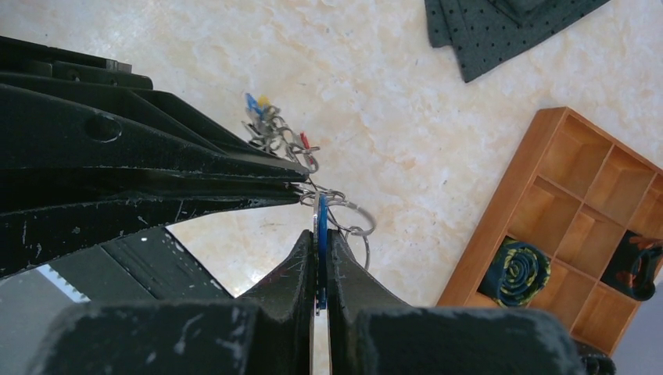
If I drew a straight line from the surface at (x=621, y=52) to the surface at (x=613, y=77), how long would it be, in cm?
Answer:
3.5 cm
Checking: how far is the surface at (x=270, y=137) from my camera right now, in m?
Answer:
0.398 m
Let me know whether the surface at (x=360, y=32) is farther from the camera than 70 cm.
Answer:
no
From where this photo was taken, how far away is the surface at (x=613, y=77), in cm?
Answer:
47.2 cm
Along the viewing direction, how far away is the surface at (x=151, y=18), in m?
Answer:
0.359 m
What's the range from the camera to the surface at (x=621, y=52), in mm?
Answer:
468 mm
